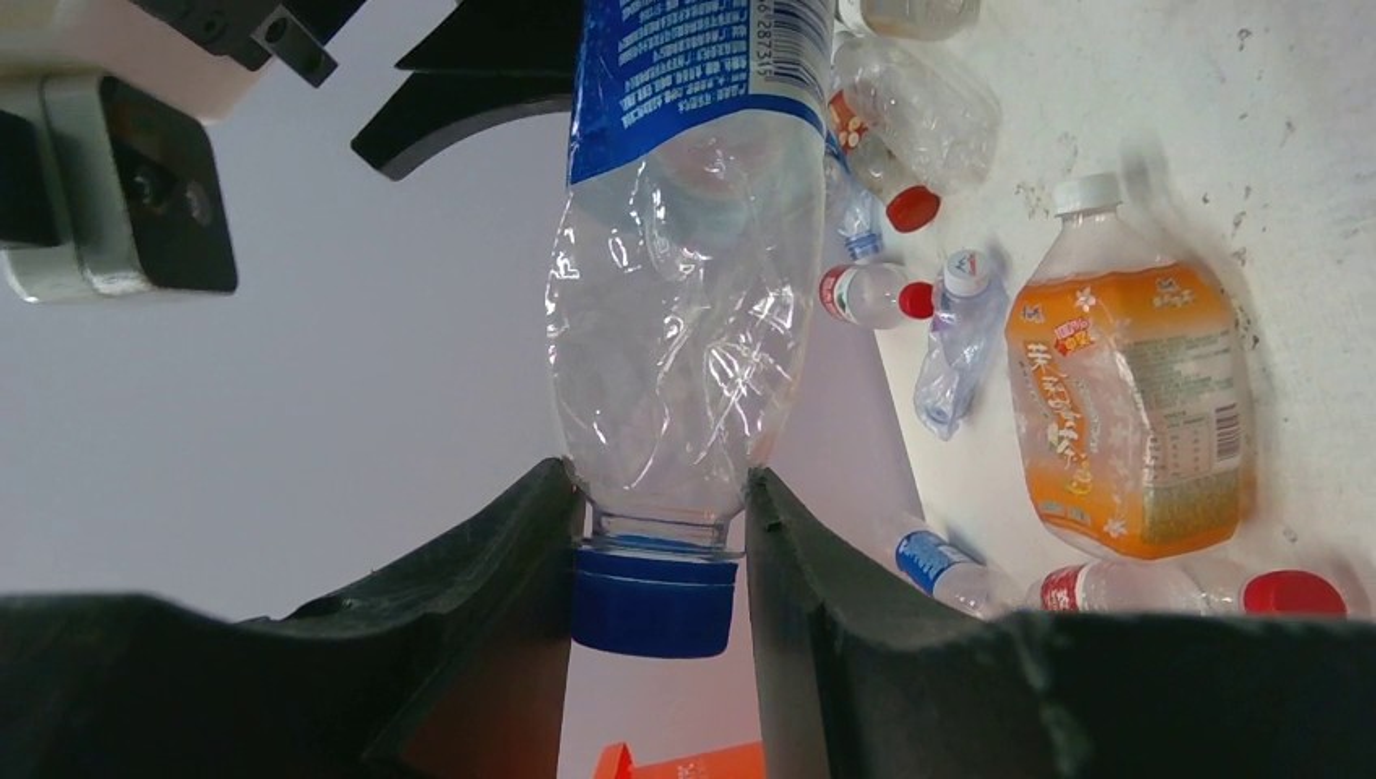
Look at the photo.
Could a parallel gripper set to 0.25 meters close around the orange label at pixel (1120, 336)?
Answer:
Yes.
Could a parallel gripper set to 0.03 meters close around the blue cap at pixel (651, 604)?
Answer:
Yes.
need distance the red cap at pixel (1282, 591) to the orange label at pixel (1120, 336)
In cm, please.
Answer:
12.8
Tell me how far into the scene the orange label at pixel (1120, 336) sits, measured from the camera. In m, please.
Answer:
0.327
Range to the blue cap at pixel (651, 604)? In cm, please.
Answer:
11.5
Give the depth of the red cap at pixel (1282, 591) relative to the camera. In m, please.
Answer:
0.300
